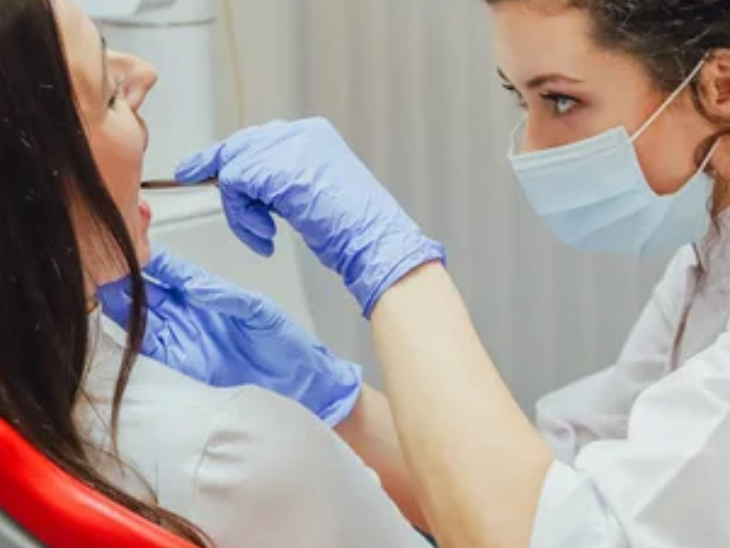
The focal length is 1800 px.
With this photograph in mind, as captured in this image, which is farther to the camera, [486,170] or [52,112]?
[486,170]

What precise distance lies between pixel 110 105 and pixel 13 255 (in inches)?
7.4

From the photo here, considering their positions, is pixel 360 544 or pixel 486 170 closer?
pixel 360 544

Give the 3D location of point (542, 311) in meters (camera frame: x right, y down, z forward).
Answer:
(0.26, 0.05, 2.60)

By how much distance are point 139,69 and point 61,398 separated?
0.32 meters

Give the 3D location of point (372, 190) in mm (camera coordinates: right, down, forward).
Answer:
(5, -63, 1359)

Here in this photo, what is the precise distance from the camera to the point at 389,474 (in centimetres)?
163

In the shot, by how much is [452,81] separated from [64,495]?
5.26 ft

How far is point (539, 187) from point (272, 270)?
622 millimetres

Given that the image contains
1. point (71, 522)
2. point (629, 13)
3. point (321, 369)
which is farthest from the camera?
point (321, 369)

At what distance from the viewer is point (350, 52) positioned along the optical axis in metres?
2.65

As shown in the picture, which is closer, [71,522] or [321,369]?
[71,522]

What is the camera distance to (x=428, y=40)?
8.54 ft

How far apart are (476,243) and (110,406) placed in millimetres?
1446

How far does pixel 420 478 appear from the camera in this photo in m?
1.24

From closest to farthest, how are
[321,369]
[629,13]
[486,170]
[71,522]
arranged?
1. [71,522]
2. [629,13]
3. [321,369]
4. [486,170]

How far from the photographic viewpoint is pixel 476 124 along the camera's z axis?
8.50 ft

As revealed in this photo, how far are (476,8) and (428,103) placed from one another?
158 millimetres

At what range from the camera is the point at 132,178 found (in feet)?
4.29

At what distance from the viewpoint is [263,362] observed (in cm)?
156

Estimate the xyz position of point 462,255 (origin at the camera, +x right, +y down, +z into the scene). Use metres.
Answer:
(0.14, -0.03, 2.64)

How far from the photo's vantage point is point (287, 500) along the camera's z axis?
1.18 meters

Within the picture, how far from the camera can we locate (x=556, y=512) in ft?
3.97
